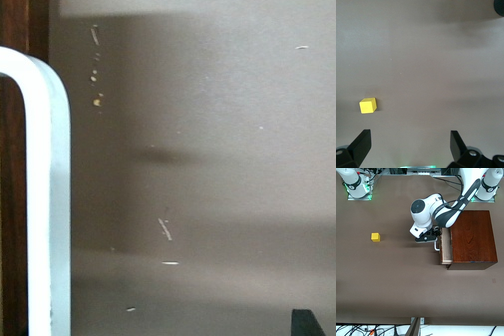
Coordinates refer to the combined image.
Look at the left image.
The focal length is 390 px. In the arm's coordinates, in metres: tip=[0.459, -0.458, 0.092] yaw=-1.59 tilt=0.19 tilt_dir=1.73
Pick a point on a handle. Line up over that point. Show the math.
Handle: pixel (49, 228)
Going straight down, the gripper lands at: (215, 245)
Offset right in the image ≈ -0.024 m
Offset up in the image ≈ 0.053 m
Image right, in the arm's axes = (cos(yaw), sin(yaw)) = (cos(-1.59), sin(-1.59)) = (-0.019, -1.000)
Image up, in the arm's axes = (-sin(yaw), cos(yaw)) = (1.000, -0.019)
Move = offset right × image right + offset up × image up = -0.024 × (-0.019, -1.000) + 0.053 × (1.000, -0.019) = (0.053, 0.023) m
Target = tip + move = (0.459, -0.458) + (0.053, 0.023) = (0.512, -0.435) m
Distance to move = √(0.053² + 0.023²) = 0.058 m
Already lined up (within 0.02 m)? 0.058 ≥ 0.02, so no
